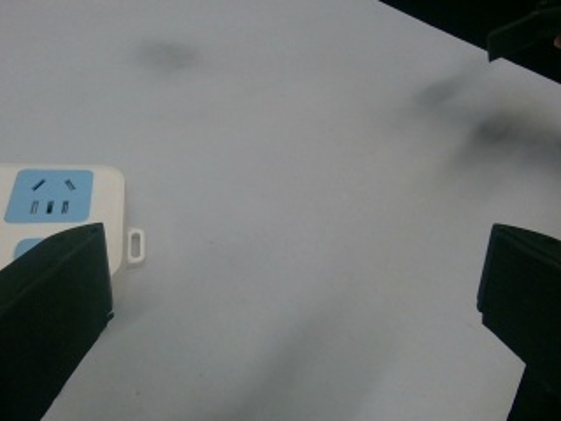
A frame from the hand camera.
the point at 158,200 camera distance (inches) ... 8.9
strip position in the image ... 0,218
